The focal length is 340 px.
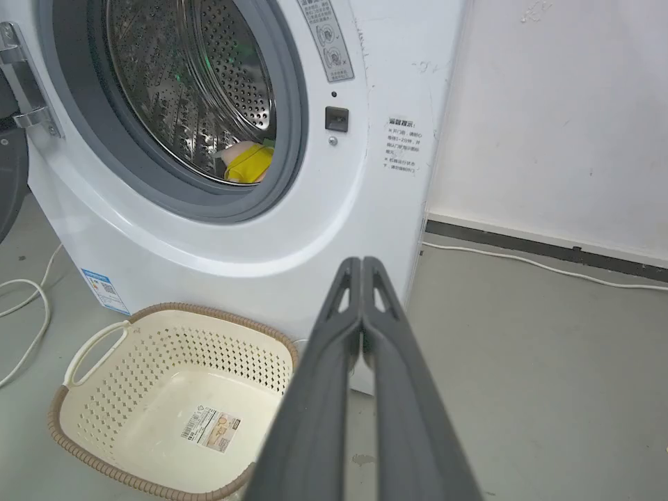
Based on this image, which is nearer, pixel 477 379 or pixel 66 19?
pixel 66 19

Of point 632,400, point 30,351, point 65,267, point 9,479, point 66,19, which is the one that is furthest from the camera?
point 65,267

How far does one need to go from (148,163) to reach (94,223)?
0.138 m

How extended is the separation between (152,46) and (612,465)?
0.983m

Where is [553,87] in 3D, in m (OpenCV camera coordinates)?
(0.453, -0.338, 0.661)

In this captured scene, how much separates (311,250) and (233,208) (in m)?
0.118

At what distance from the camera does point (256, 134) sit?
686mm

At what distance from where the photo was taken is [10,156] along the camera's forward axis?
0.444 meters

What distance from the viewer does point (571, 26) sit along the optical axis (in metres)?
0.593

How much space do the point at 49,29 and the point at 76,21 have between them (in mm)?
36

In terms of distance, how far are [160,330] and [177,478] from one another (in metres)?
0.231

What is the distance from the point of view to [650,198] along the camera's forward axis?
71.8cm

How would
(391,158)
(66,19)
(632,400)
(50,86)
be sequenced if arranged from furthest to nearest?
(632,400) → (50,86) → (66,19) → (391,158)

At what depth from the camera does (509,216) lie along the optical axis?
2.823 feet

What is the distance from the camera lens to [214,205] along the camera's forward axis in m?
0.467

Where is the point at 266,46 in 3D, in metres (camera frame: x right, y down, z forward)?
(-0.061, -0.183, 0.303)

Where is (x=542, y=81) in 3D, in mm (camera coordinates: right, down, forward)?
(429, -350, 661)

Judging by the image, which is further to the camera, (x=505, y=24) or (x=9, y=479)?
(x=505, y=24)

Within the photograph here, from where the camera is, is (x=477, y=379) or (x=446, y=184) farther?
(x=446, y=184)

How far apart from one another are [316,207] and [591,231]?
783 mm

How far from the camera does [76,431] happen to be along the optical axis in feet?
1.487

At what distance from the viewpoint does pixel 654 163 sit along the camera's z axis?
0.676 meters

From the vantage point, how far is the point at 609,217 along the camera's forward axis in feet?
2.534
